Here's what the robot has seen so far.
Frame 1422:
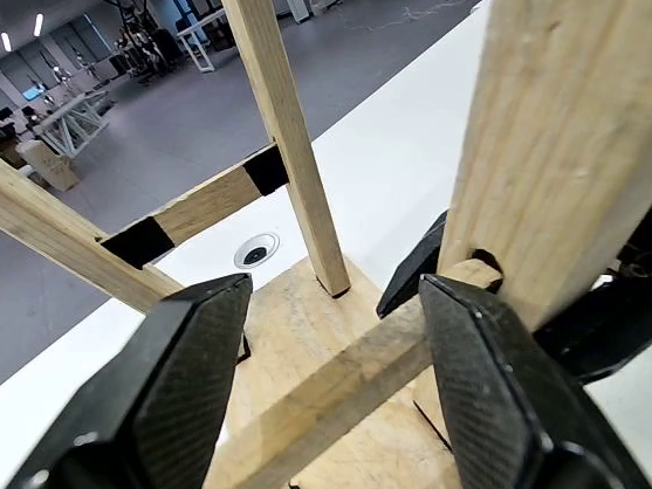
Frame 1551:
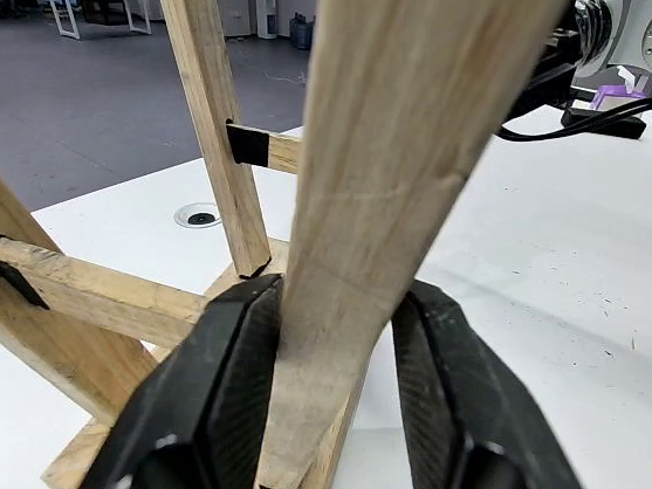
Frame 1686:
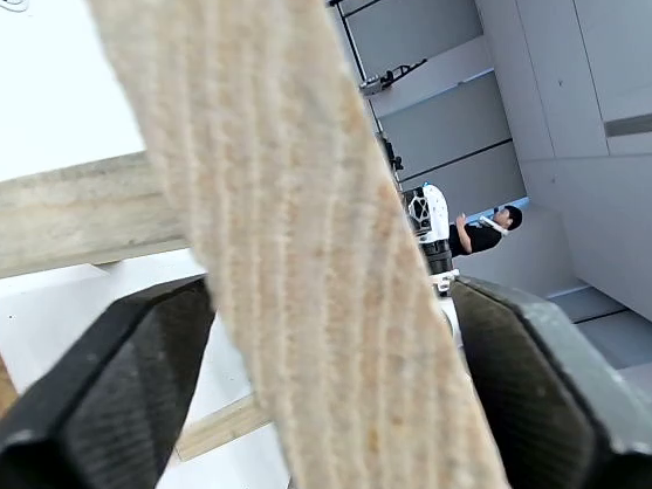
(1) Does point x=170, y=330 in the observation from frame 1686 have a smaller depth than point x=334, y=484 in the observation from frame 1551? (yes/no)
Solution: Yes
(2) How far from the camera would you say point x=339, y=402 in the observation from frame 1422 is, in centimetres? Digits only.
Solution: 9.1
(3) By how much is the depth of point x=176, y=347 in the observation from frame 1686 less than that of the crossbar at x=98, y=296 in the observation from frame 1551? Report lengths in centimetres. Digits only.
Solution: 3.8
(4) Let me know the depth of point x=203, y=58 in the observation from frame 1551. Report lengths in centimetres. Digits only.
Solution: 18.5
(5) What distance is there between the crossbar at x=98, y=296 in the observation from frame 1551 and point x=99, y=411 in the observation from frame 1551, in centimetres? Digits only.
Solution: 9.6
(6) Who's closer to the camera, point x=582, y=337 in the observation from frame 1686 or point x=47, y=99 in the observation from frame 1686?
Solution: point x=582, y=337 in the observation from frame 1686
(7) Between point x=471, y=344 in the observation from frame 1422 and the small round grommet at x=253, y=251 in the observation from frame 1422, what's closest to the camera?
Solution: point x=471, y=344 in the observation from frame 1422
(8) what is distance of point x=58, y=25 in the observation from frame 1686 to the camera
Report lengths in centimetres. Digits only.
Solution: 34.8
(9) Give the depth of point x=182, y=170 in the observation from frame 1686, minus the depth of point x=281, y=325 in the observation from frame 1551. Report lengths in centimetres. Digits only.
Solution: -2.0
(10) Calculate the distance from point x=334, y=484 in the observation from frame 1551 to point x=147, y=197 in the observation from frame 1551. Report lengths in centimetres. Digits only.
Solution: 41.3
